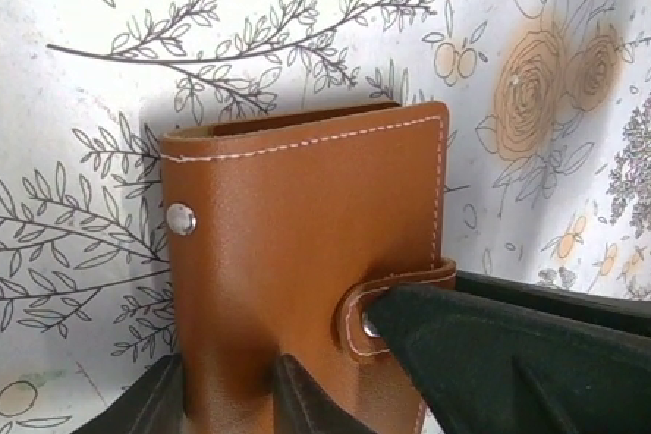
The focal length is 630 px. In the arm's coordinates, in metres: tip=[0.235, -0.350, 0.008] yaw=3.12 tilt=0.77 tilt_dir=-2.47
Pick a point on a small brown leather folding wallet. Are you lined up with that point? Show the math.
Small brown leather folding wallet: at (304, 194)
Where the gripper would land if lowered vertically: (227, 364)
Error right in the picture ≈ 0.015 m
Error up in the picture ≈ 0.040 m
Picture right, in the arm's axes = (cos(yaw), sin(yaw)) = (cos(3.12), sin(3.12)) = (-1.000, 0.022)
Picture up, in the arm's axes = (-sin(yaw), cos(yaw)) = (-0.022, -1.000)
Move = error right × picture right + error up × picture up = 0.015 × (-1.000, 0.022) + 0.040 × (-0.022, -1.000) = (-0.016, -0.040) m
New position = tip + move = (0.235, -0.350) + (-0.016, -0.040) = (0.219, -0.390) m
Distance to move = √((-0.016)² + (-0.040)²) = 0.043 m
Lined up (within 0.02 m)? 0.043 ≥ 0.02, so no
